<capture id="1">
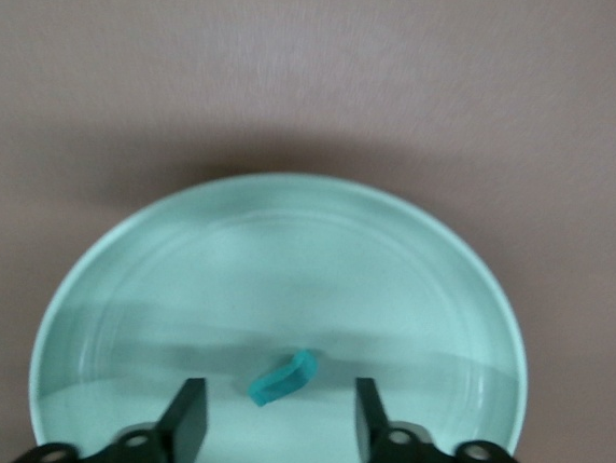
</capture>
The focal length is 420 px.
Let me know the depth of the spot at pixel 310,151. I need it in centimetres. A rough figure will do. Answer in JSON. {"value_cm": 17}
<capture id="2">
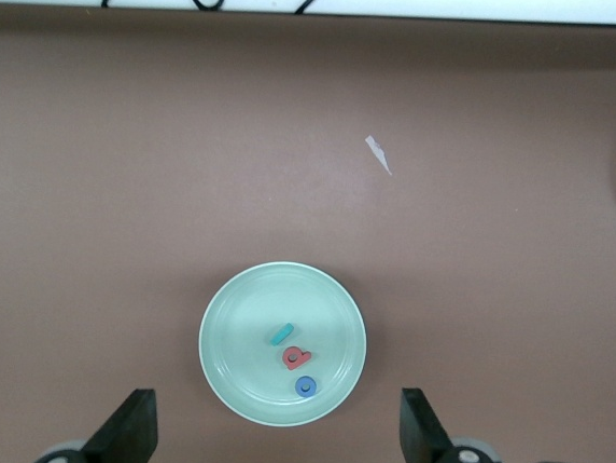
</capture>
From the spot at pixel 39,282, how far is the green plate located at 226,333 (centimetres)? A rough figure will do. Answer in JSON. {"value_cm": 24}
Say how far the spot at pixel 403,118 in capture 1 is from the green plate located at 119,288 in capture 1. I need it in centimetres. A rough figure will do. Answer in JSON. {"value_cm": 13}
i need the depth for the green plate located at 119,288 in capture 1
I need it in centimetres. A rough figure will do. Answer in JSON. {"value_cm": 16}
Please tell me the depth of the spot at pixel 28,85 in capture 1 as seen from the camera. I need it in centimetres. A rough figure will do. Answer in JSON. {"value_cm": 15}
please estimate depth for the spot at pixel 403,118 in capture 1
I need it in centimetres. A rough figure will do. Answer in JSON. {"value_cm": 16}
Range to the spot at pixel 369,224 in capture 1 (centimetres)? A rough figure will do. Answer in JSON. {"value_cm": 16}
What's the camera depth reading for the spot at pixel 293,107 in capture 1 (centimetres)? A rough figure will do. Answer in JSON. {"value_cm": 16}
